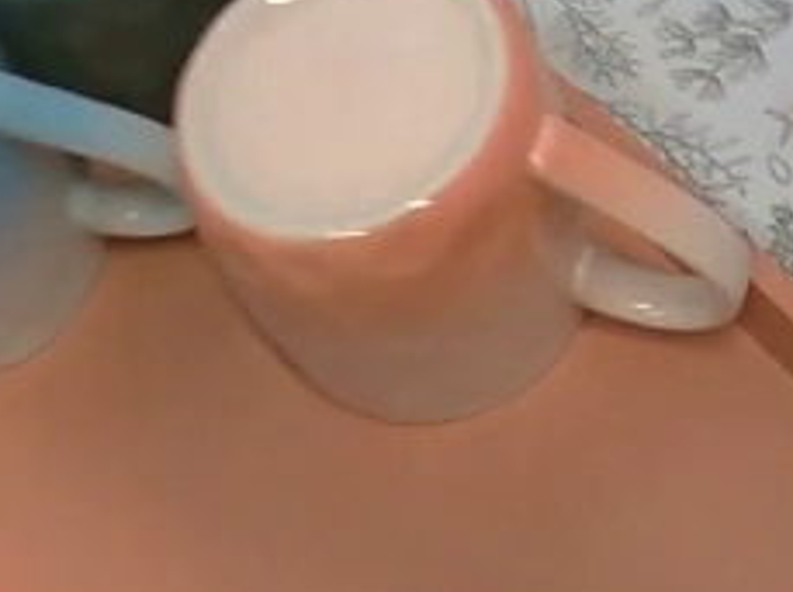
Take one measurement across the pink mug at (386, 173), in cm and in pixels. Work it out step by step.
True span ≈ 11.6 cm
Edges: (227, 6), (560, 354)
Apparent span = sqrt((560 - 227)^2 + (354 - 6)^2) = 482 px
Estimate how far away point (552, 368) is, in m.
0.350
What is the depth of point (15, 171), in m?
0.352
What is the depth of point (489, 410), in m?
0.352
